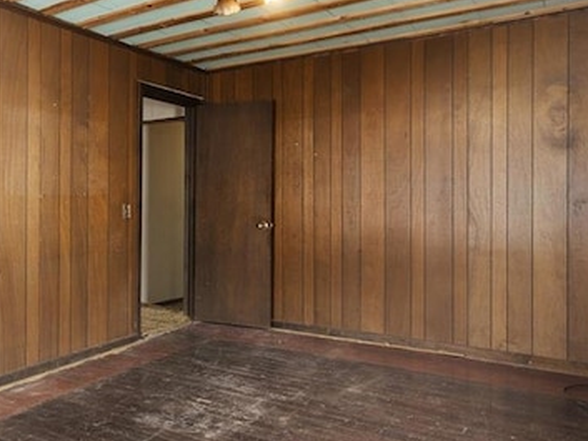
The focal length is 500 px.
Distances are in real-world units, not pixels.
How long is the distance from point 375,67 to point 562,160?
1689 millimetres

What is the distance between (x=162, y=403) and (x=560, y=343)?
296cm

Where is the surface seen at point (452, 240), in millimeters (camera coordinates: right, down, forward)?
(1298, 163, 4316)

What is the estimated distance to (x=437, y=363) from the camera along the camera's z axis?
4.07m

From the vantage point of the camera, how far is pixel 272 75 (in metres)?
5.06

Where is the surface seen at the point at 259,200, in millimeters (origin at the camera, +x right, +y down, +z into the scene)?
(-370, -204, 5005)

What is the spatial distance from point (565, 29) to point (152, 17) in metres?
3.10

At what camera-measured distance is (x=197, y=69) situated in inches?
204

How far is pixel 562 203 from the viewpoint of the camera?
396 cm

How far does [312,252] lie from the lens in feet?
16.1

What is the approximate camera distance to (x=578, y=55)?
3.87 metres

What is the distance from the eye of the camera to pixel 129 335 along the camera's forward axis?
4.36 meters

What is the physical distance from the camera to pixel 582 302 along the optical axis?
3923 mm

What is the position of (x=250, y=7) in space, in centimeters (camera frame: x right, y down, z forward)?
(-32, -153, 352)

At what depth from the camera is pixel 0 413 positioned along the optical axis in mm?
2863

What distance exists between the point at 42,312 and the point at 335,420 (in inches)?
89.8

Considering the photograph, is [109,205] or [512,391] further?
[109,205]

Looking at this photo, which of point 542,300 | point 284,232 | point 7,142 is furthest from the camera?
point 284,232

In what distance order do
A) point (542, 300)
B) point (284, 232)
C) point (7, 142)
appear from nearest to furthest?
1. point (7, 142)
2. point (542, 300)
3. point (284, 232)

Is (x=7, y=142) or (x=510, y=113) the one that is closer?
(x=7, y=142)

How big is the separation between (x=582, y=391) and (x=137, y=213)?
3.68m

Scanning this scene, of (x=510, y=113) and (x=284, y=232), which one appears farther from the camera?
(x=284, y=232)

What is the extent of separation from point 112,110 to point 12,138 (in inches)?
39.0
